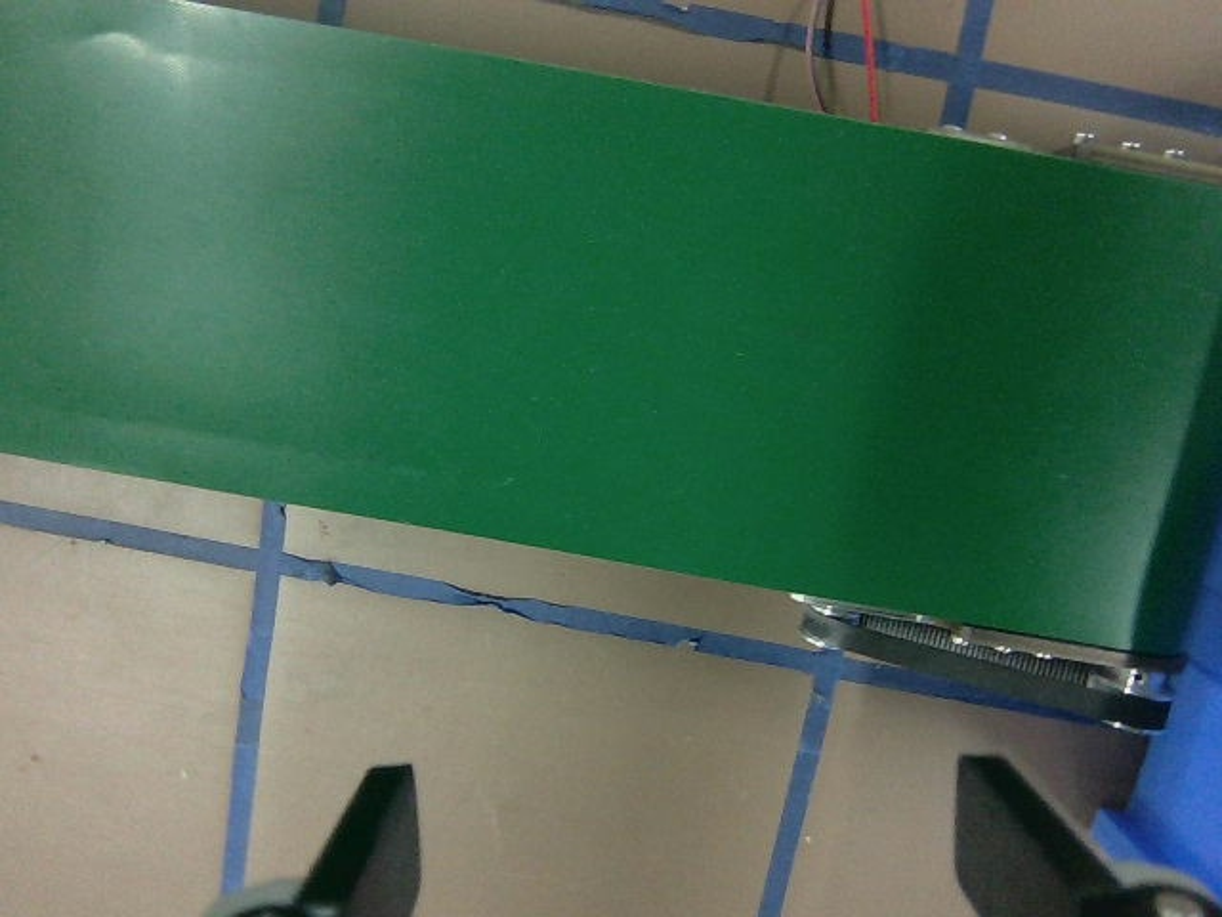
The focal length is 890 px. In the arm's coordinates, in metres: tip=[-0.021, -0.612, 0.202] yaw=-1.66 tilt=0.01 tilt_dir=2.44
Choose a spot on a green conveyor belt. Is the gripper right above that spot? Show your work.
Green conveyor belt: pixel (333, 268)
Spot straight below the gripper: (657, 589)
Error right in the image ≈ -0.101 m
Error up in the image ≈ 0.107 m
Image right, in the arm's axes = (cos(yaw), sin(yaw)) = (cos(-1.66), sin(-1.66)) = (-0.089, -0.996)
Image up, in the arm's axes = (-sin(yaw), cos(yaw)) = (0.996, -0.089)
Move = error right × image right + error up × image up = -0.101 × (-0.089, -0.996) + 0.107 × (0.996, -0.089) = (0.116, 0.091) m
Goal = tip + move = (-0.021, -0.612) + (0.116, 0.091) = (0.095, -0.521) m
Length of the move = √(0.116² + 0.091²) = 0.147 m
Lined up (within 0.02 m)? 0.147 ≥ 0.02, so no
